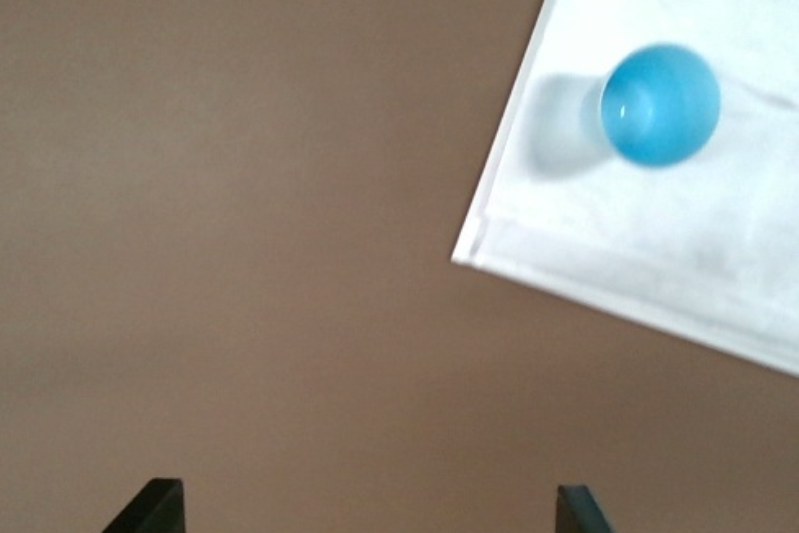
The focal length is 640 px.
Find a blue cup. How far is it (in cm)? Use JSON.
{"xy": [659, 100], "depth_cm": 43.3}
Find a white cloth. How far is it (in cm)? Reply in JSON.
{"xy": [775, 250], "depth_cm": 48.8}
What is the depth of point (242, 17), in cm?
45.8
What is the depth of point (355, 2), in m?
0.456
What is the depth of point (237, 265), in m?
0.492
